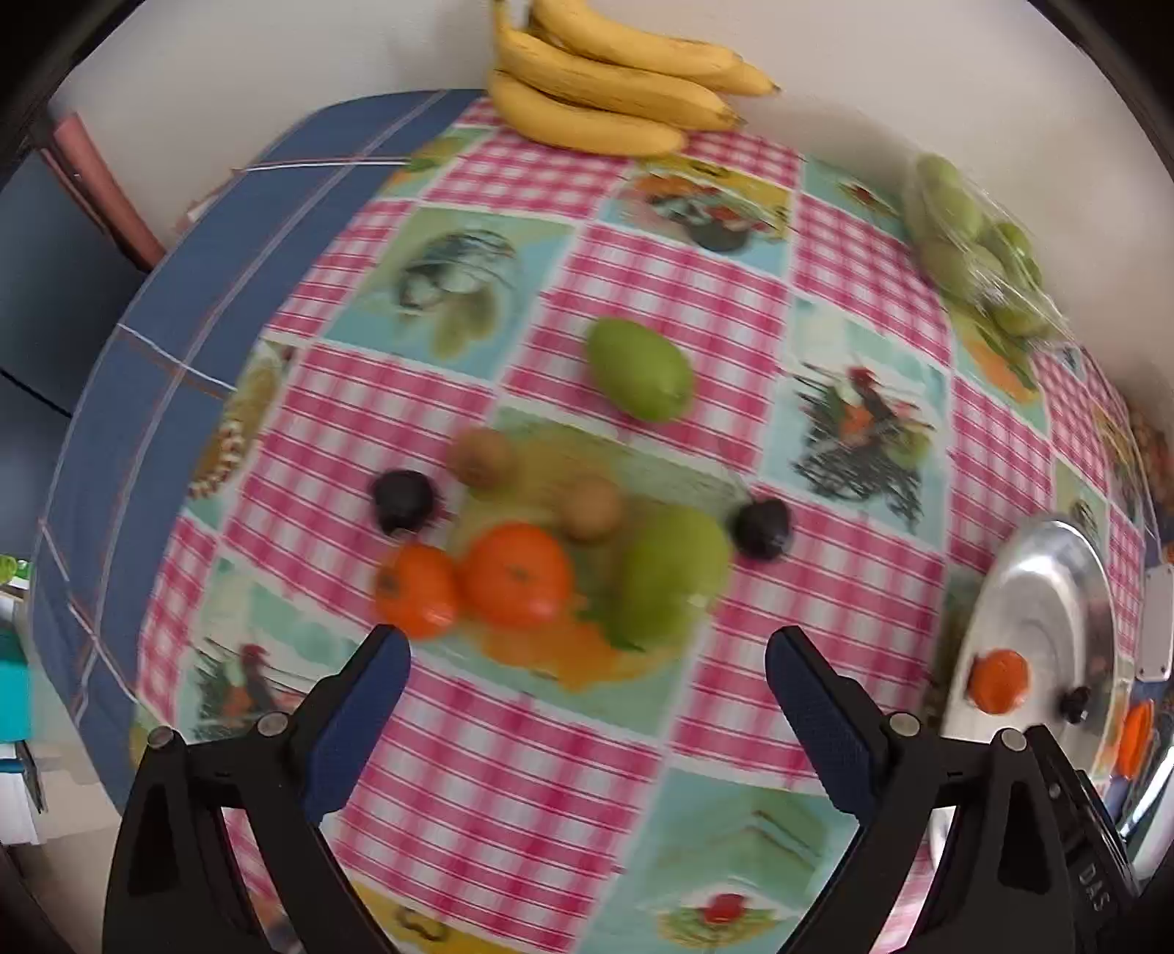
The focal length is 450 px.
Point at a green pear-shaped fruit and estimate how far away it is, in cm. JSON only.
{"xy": [642, 372], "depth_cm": 17.3}
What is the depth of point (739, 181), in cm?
25.4
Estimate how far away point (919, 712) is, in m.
0.164
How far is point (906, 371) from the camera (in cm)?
21.1
